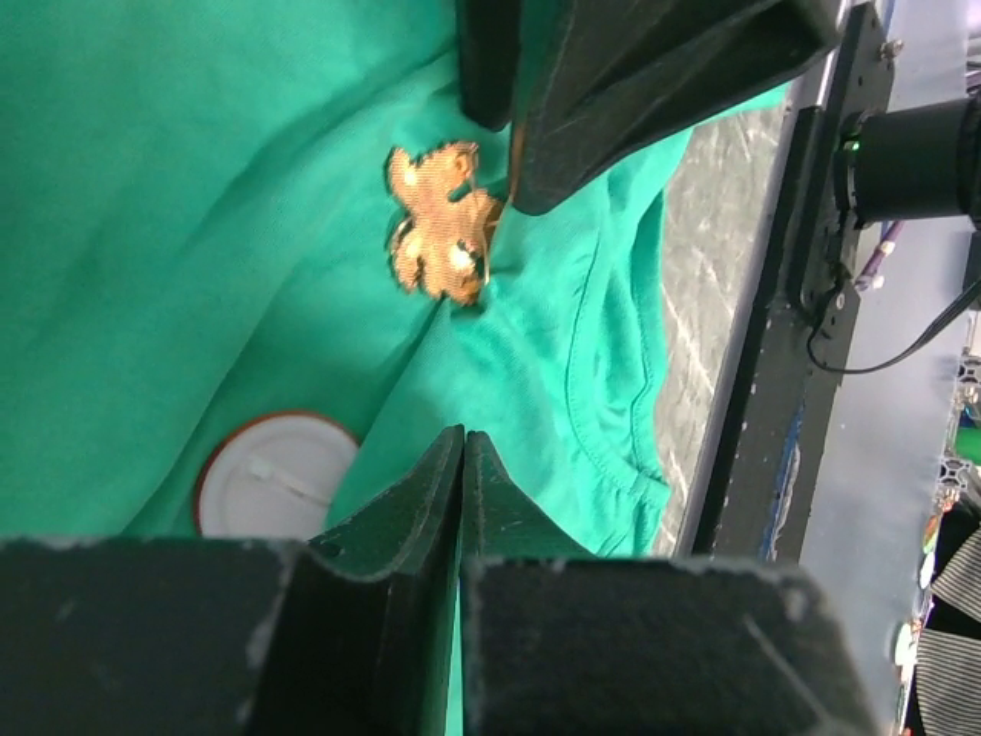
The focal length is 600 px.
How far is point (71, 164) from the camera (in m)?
0.113
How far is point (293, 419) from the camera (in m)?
0.147
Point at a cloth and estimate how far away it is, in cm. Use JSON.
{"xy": [200, 215], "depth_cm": 12.9}
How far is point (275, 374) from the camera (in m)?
0.143
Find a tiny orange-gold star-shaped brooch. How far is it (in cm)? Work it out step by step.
Location: (440, 244)
Edge pixels: (444, 146), (447, 295)
Size in the image = √((447 - 444)² + (295 - 146)²) = 149 px
Actual size ≈ 4.1 cm
Depth = focal length × actual size / size in the image = 600 × 4.1 / 149 = 16.5 cm
